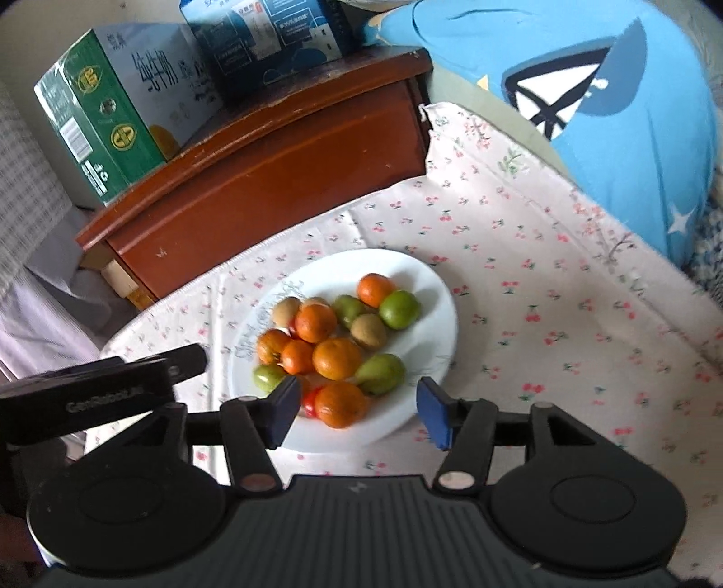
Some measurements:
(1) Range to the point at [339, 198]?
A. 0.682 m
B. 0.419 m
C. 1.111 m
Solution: B
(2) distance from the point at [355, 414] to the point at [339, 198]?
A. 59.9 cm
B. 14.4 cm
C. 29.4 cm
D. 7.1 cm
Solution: C
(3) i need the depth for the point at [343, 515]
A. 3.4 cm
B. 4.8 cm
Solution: B
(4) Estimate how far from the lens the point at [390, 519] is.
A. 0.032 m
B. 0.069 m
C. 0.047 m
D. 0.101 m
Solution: C
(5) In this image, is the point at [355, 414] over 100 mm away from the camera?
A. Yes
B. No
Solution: A
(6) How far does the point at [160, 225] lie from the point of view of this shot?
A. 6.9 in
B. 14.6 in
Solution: B
